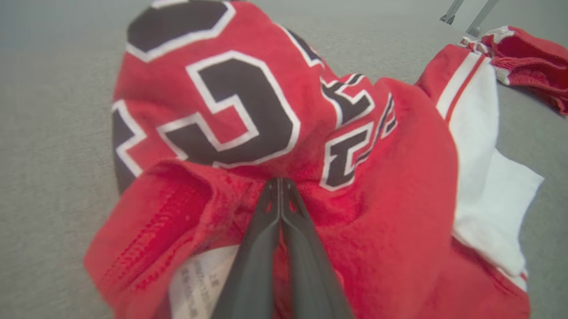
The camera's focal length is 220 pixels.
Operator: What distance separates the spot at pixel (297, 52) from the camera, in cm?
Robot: I'd say 8.5 cm.
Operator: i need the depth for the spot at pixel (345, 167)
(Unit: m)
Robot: Estimated at 0.096 m.
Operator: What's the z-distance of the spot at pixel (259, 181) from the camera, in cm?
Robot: That's 9.6 cm.
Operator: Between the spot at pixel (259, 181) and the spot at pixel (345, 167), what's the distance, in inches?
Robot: 1.5 in or so.
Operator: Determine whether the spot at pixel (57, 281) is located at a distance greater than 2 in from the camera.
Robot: yes
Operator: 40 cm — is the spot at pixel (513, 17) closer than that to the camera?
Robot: no
